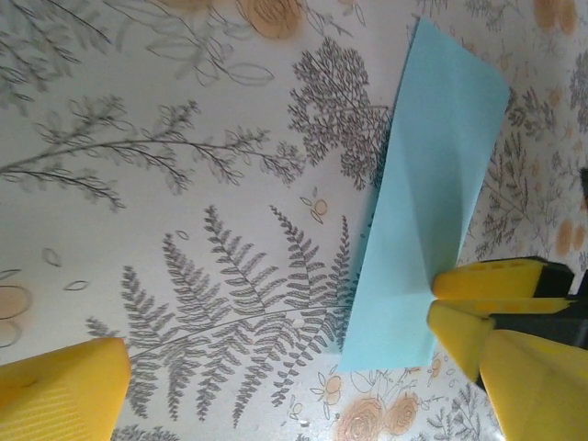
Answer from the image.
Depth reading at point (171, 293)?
0.139 m
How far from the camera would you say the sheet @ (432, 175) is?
0.218 m
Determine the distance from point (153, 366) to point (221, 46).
0.127 m
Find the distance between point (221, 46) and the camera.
0.138 m
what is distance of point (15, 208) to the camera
0.108 m
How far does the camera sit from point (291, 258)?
0.170 m
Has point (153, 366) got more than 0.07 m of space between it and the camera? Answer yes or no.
yes
